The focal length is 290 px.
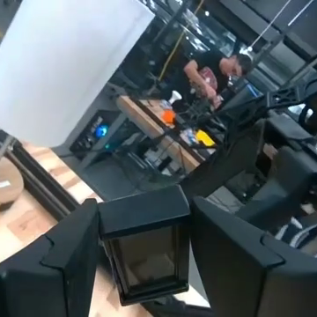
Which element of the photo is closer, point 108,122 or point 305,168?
point 305,168

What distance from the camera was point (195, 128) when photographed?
2.19m

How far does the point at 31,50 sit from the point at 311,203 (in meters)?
0.35

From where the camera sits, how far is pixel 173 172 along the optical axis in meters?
3.01

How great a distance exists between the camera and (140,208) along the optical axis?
0.11 metres

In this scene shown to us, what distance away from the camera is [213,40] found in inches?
157.57

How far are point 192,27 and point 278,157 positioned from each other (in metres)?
4.25

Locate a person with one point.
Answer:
(215,72)

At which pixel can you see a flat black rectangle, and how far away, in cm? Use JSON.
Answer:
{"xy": [143, 227], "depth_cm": 10.4}

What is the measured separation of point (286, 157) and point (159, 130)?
1.69 metres

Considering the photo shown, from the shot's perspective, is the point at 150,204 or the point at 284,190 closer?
the point at 150,204

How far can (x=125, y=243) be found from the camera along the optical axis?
108mm

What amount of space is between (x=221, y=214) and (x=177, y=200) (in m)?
0.02

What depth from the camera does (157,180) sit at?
9.276 ft

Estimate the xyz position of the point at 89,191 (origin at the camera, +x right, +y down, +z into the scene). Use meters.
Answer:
(-0.185, 0.088, 0.743)

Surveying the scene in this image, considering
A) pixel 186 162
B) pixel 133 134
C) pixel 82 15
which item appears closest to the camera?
pixel 82 15

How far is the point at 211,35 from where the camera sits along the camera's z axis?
13.126ft

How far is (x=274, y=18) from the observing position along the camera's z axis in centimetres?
395.9

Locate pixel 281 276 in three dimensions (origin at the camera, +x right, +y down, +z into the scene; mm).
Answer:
(23, 22, 57)
